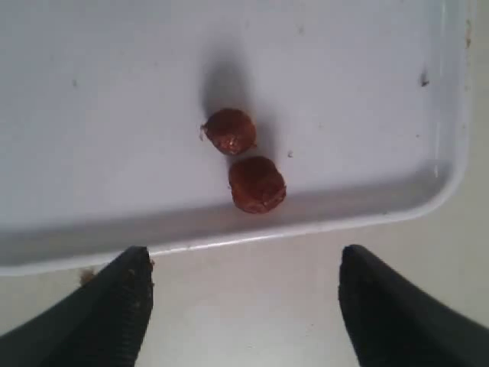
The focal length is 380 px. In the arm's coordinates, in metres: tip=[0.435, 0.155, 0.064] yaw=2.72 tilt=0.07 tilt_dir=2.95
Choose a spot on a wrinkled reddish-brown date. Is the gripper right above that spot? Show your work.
Wrinkled reddish-brown date: pixel (257, 183)
Going straight down, the gripper lands at: (236, 199)
Gap right in the picture ≈ 0.009 m
Gap up in the picture ≈ 0.009 m
Picture right, in the arm's axes = (cos(yaw), sin(yaw)) = (cos(2.72), sin(2.72)) = (-0.912, 0.409)
Picture up, in the arm's axes = (-sin(yaw), cos(yaw)) = (-0.409, -0.912)
Move = gap right * picture right + gap up * picture up = 0.009 * (-0.912, 0.409) + 0.009 * (-0.409, -0.912) = (-0.012, -0.005) m
Target = tip + move = (0.435, 0.155) + (-0.012, -0.005) = (0.423, 0.150) m
Distance to move = sqrt((-0.012)^2 + (-0.005)^2) = 0.013 m
Lined up (within 0.02 m)? 0.013 < 0.02, so yes
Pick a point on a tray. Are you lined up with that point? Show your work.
Tray: pixel (354, 88)
Going straight down, the gripper lands at: (236, 199)
Gap right in the picture ≈ 0.058 m
Gap up in the picture ≈ 0.049 m
Picture right, in the arm's axes = (cos(yaw), sin(yaw)) = (cos(2.72), sin(2.72)) = (-0.912, 0.409)
Picture up, in the arm's axes = (-sin(yaw), cos(yaw)) = (-0.409, -0.912)
Move = gap right * picture right + gap up * picture up = 0.058 * (-0.912, 0.409) + 0.049 * (-0.409, -0.912) = (-0.073, -0.021) m
Target = tip + move = (0.435, 0.155) + (-0.073, -0.021) = (0.362, 0.134) m
Distance to move = sqrt((-0.073)^2 + (-0.021)^2) = 0.076 m
Lined up (within 0.02 m)? 0.076 >= 0.02, so no
